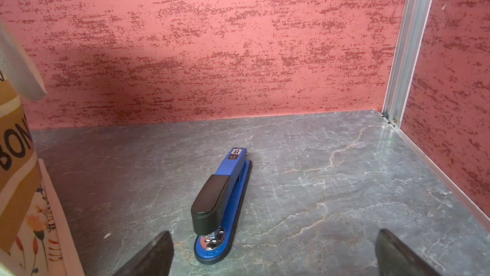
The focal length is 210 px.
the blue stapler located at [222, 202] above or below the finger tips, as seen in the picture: above
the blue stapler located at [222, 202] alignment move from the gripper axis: left 0.054 m, then down 0.080 m
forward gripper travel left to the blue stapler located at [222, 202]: 0.103 m
